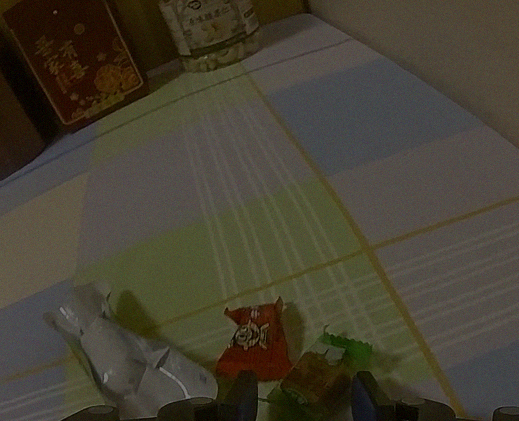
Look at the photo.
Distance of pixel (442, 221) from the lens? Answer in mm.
219
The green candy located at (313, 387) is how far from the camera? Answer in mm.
150
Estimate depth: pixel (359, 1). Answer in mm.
412
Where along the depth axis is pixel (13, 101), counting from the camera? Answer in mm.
461
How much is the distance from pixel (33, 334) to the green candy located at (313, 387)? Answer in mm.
196
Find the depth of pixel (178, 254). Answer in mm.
267
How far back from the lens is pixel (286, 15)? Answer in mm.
573
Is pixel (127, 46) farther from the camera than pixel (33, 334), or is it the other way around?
pixel (127, 46)
